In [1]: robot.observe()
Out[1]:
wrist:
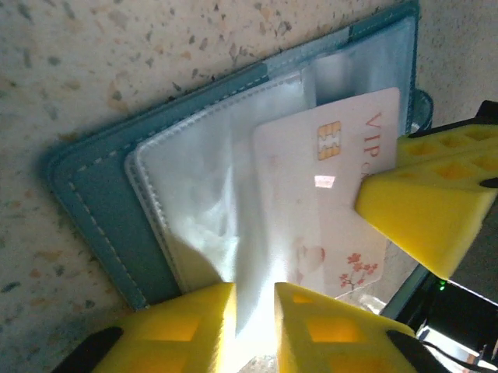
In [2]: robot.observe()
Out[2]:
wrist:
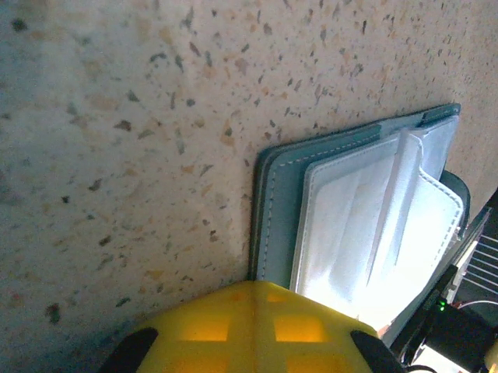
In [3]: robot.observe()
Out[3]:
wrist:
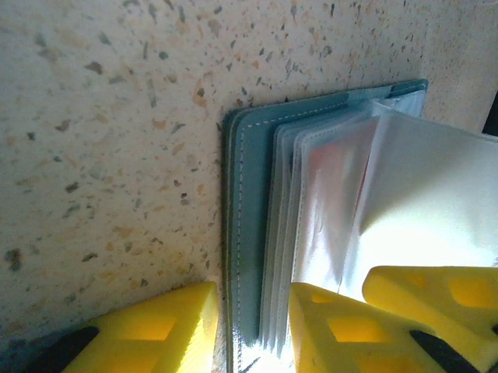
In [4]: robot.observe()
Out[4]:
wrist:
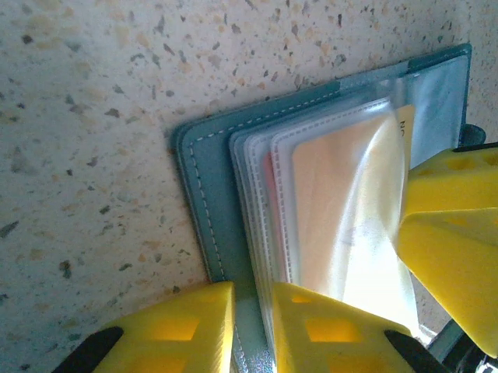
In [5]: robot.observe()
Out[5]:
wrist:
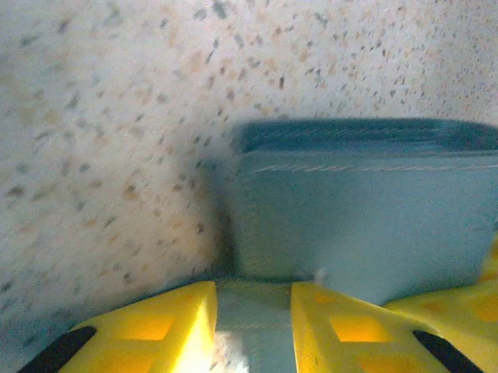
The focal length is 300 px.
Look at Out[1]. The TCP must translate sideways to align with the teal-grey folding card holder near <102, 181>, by 0.031 meters to the left.
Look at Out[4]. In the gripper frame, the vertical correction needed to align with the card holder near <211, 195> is 0.035 meters up.
